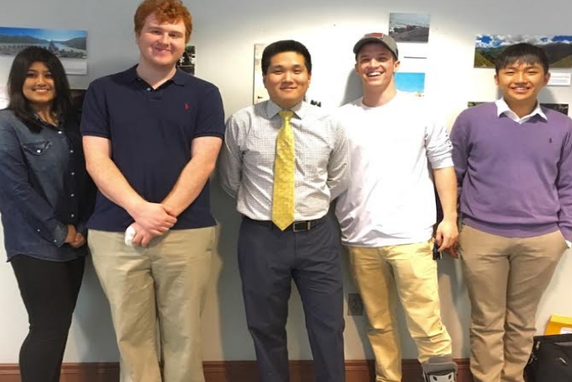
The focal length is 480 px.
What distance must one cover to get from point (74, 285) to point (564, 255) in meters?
2.38

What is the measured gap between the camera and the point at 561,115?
221cm

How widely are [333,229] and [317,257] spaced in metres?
0.17

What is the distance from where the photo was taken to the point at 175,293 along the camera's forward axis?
6.48ft

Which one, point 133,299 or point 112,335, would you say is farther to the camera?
point 112,335

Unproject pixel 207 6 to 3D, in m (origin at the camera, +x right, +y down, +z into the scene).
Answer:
(-0.37, -0.86, 2.19)

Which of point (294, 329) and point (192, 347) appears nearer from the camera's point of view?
point (192, 347)

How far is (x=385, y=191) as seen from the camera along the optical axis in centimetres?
213

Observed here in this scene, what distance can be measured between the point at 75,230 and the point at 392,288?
148 centimetres

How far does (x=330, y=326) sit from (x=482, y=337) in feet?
2.48

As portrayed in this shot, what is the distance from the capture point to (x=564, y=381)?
2315 millimetres

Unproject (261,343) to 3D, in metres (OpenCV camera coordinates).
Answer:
(-0.11, 0.67, 2.13)

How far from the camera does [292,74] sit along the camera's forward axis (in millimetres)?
1926

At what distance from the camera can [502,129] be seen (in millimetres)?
2139

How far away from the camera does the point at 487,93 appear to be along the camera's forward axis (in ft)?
7.70

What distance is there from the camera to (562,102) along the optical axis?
238 centimetres

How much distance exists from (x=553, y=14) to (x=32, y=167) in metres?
2.48

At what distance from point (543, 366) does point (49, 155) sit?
245cm

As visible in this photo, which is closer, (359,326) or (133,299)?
(133,299)

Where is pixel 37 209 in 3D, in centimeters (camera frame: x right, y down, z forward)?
(-96, 7, 185)

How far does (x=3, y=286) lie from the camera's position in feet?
7.62
